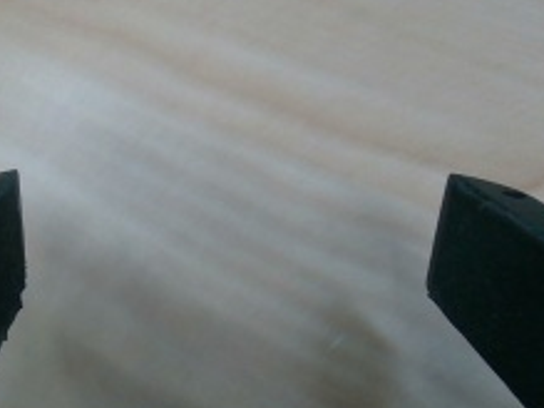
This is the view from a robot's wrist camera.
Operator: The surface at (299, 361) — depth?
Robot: About 11.7 cm
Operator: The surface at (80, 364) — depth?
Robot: About 10.8 cm
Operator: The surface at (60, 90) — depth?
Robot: About 13.8 cm
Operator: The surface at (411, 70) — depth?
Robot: About 16.1 cm
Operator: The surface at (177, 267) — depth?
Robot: About 12.2 cm
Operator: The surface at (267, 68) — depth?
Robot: About 15.3 cm
